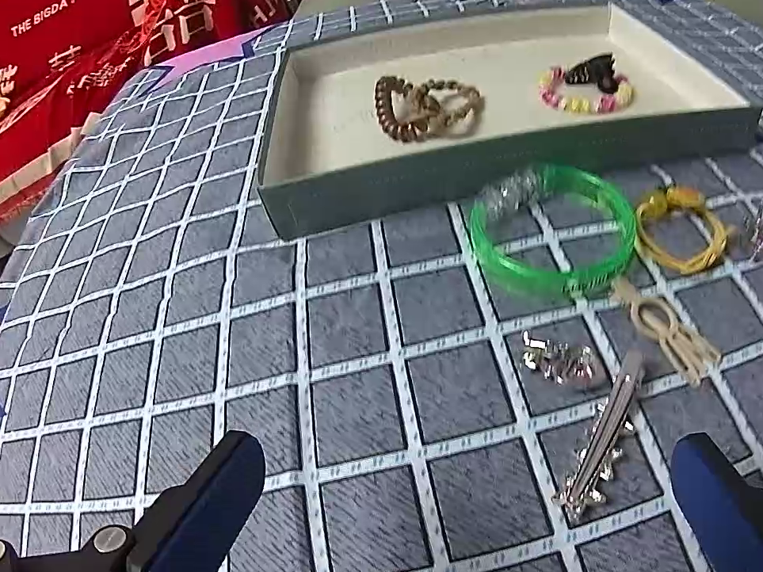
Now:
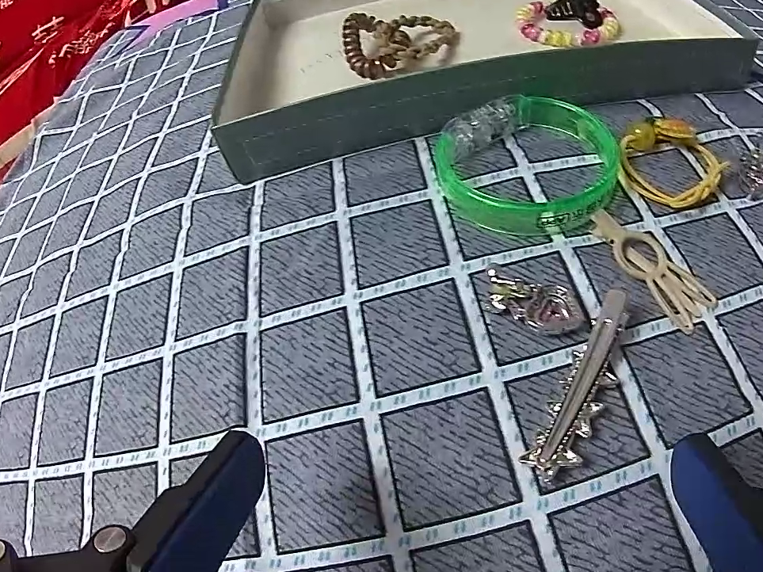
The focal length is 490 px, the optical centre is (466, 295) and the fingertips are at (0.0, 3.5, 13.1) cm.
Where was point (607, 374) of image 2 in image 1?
[626, 424]
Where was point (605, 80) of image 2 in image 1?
[621, 150]
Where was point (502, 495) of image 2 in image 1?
[536, 529]
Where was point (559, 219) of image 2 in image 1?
[582, 285]
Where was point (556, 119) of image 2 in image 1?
[577, 188]
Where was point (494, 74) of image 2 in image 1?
[520, 144]
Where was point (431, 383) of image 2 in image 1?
[471, 432]
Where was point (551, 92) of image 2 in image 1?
[573, 161]
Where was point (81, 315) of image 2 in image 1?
[125, 358]
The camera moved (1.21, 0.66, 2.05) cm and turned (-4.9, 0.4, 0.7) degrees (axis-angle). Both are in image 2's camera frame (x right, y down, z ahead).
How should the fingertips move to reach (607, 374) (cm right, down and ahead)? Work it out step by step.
Match in image 1: (626, 424)
Lens distortion: too large to triangulate
Depth by eye ~ 14.2 cm
Right of the camera ~ 4.2 cm
Down from the camera ~ 2.4 cm
From the fingertips = (right, down, depth) - fingertips = (4.2, 2.4, 14.2) - (0.0, 3.5, 13.1) = (4.2, -1.1, 1.1) cm
Is that point where the fingertips would close? maybe
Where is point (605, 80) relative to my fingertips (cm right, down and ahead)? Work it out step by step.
Match in image 1: (621, 150)
Lens distortion: too large to triangulate
Depth by eye ~ 21.7 cm
Right of the camera ~ 6.8 cm
Down from the camera ~ -10.5 cm
From the fingertips = (right, down, depth) - fingertips = (6.8, -10.5, 21.7) - (0.0, 3.5, 13.1) = (6.8, -14.0, 8.6) cm
Is that point where the fingertips would close? no
